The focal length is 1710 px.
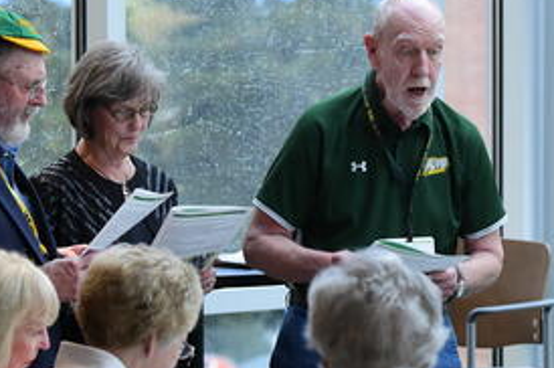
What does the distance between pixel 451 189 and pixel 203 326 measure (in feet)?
5.18

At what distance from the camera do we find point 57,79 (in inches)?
239

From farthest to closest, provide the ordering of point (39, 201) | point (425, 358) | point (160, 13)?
point (160, 13), point (39, 201), point (425, 358)

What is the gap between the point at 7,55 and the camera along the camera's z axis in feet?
13.4

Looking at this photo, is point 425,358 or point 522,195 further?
point 522,195

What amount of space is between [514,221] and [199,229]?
3222mm

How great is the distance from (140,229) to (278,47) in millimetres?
2235

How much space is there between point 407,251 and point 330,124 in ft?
1.63

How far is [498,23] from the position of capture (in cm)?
723

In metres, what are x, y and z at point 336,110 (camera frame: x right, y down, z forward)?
(0.15, -0.19, 4.39)

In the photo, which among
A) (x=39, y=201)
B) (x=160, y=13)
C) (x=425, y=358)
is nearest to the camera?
(x=425, y=358)

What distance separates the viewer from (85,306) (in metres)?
3.08

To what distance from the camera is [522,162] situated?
709 cm

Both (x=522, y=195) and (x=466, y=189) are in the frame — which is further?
(x=522, y=195)

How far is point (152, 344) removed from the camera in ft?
10.1

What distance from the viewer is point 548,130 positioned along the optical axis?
7186 mm

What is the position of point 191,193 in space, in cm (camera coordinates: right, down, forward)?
(-32, 4, 652)

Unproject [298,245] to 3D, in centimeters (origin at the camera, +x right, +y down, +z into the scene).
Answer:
(5, 15, 428)

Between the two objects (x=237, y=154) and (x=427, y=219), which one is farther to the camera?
(x=237, y=154)

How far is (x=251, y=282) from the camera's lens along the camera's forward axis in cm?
577

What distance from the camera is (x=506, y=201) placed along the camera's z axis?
714 centimetres

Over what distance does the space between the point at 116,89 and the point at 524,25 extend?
288 cm

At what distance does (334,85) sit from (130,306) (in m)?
3.96
